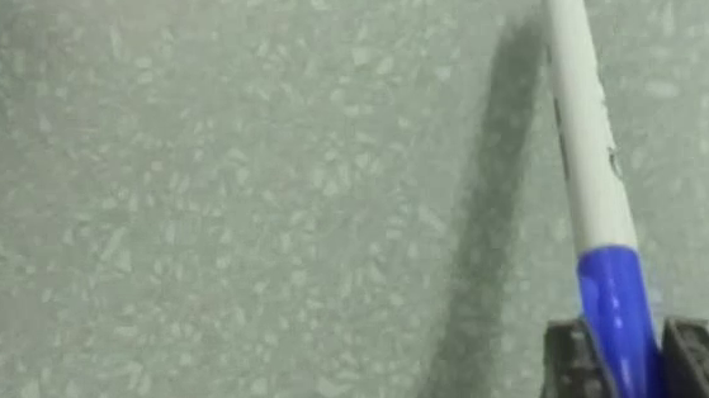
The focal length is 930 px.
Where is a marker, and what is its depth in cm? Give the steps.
Position in the image: (599, 207)
Opposite edges: (575, 244), (634, 233)
Span in pixels = √((634 - 575)² + (244 - 233)²) = 60 px
Physical span ≈ 1.1 cm
Depth = focal length × physical span / span in pixels = 930 × 1.1 / 60 = 17.1 cm
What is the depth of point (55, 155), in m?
0.248
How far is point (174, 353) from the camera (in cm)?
23.6
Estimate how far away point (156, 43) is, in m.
0.251
